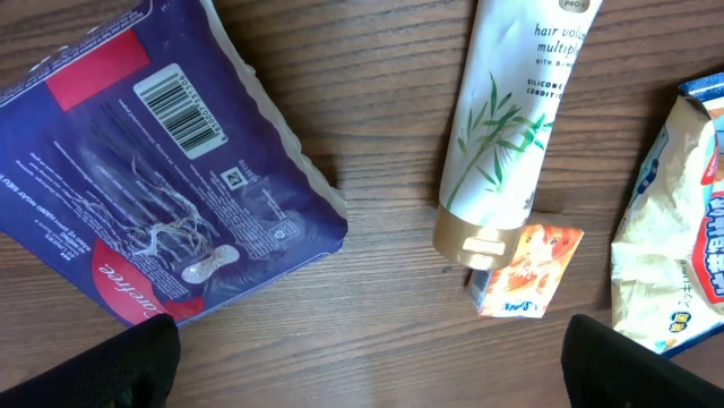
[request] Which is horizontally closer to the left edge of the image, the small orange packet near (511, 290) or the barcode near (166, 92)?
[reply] the barcode
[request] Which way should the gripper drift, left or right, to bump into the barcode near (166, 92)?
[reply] left
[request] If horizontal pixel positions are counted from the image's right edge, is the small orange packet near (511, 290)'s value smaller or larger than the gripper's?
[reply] smaller
